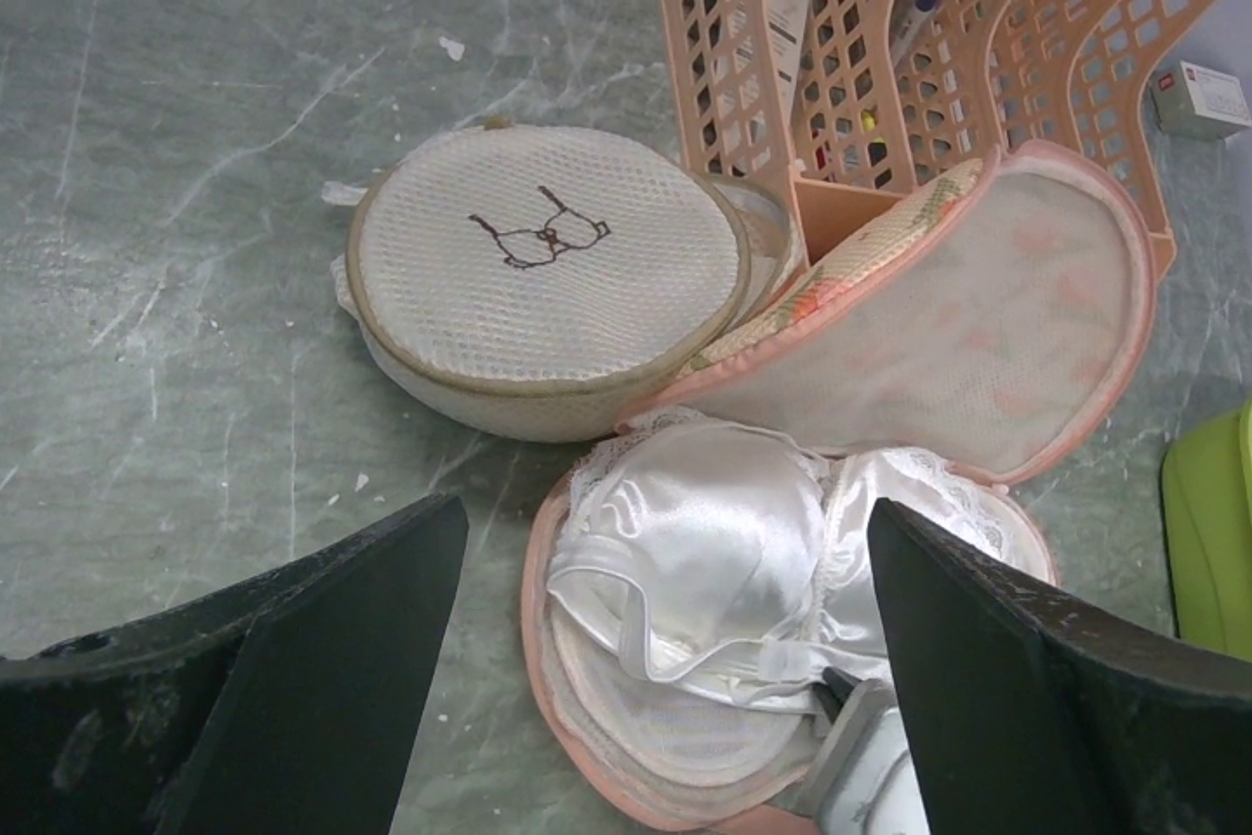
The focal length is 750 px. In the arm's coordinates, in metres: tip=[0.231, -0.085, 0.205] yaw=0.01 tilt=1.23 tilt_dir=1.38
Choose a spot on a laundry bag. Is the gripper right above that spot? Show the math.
Laundry bag: at (929, 366)
Going straight down, the gripper lands at: (447, 580)
Offset right in the picture ≈ 0.223 m
Offset up in the picture ≈ 0.119 m
Picture right, in the arm's axes = (cos(yaw), sin(yaw)) = (cos(0.01), sin(0.01)) = (1.000, 0.010)
Picture up, in the arm's axes = (-sin(yaw), cos(yaw)) = (-0.010, 1.000)
Move = offset right × picture right + offset up × picture up = 0.223 × (1.000, 0.010) + 0.119 × (-0.010, 1.000) = (0.222, 0.121) m
Goal = tip + move = (0.231, -0.085) + (0.222, 0.121) = (0.453, 0.036) m
Distance to move = √(0.222² + 0.121²) = 0.253 m
Lined up (within 0.02 m)? 0.253 ≥ 0.02, so no
